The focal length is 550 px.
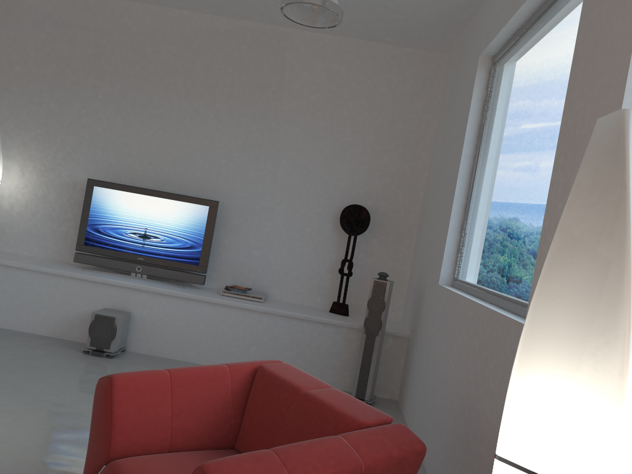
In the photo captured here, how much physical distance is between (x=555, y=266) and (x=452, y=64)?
470 cm

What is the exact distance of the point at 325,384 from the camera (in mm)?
2592

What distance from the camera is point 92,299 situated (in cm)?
523

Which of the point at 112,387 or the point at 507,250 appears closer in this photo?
the point at 112,387

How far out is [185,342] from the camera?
5.22m

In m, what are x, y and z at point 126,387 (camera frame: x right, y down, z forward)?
(-0.81, 0.65, 2.34)

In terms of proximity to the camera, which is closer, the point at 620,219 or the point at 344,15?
the point at 620,219

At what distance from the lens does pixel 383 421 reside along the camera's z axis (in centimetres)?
222

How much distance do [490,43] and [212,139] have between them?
3.02 meters

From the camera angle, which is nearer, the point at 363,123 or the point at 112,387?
the point at 112,387

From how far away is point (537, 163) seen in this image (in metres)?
2.94

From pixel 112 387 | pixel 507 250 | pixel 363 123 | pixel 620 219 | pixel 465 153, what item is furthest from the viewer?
pixel 363 123

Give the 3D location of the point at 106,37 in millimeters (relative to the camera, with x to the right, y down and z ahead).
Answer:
(-2228, -2123, 5819)

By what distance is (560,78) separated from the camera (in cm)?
283

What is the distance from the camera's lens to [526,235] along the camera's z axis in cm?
292

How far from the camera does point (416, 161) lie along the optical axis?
5751 mm

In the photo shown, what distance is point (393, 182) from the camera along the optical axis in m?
5.76

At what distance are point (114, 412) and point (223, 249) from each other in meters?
3.58

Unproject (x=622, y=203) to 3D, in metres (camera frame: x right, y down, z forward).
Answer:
(0.57, -0.06, 1.03)

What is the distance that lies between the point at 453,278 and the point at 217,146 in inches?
115

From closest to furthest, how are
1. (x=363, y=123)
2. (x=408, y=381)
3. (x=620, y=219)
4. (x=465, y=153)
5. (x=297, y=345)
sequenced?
(x=620, y=219) < (x=465, y=153) < (x=408, y=381) < (x=297, y=345) < (x=363, y=123)

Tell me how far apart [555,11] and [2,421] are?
158 inches

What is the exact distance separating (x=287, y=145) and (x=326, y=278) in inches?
57.5
